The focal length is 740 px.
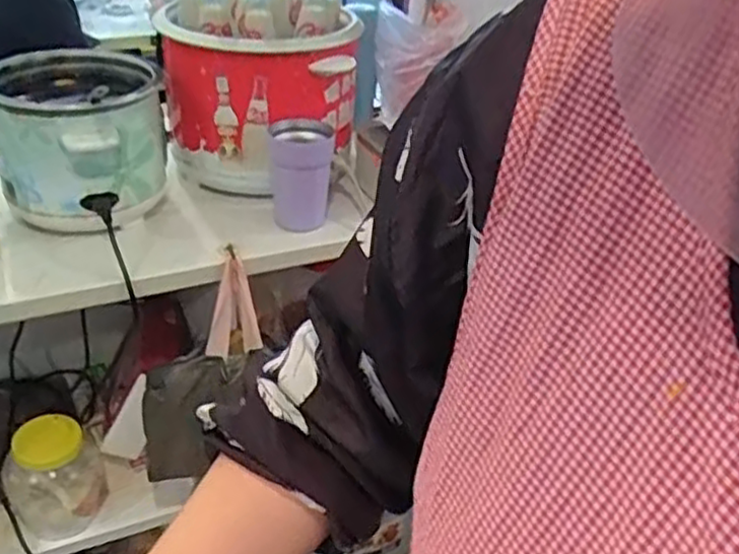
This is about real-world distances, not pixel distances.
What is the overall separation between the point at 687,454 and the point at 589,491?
33 mm

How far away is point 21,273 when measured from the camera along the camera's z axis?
844 millimetres

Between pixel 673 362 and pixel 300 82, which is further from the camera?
pixel 300 82

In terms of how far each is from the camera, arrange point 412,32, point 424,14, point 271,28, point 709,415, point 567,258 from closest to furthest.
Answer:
point 709,415, point 567,258, point 271,28, point 412,32, point 424,14

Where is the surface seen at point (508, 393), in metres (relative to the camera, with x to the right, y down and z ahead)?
(0.047, 0.039, 0.254)

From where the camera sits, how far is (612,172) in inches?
9.23

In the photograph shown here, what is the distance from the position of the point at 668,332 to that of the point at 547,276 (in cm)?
4.3

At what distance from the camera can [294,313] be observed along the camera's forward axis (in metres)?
1.42

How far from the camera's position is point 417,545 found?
0.29 metres

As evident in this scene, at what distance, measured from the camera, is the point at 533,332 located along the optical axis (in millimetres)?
248

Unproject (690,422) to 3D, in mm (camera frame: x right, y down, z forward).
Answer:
(87, 40, 209)

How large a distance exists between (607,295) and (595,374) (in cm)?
2.4

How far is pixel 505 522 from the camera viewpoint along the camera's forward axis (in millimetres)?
249

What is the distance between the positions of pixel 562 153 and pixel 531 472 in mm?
103

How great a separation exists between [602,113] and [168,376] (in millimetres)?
838

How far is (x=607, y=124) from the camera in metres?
0.23

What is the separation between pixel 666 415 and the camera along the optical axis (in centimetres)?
21.5

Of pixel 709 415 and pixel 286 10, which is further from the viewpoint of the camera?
pixel 286 10

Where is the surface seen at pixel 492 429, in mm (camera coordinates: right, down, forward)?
(42, 53, 259)

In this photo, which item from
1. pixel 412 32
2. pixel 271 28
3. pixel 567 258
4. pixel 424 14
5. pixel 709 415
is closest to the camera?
pixel 709 415

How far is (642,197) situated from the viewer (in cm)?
22.8

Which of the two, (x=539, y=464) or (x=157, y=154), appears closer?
(x=539, y=464)
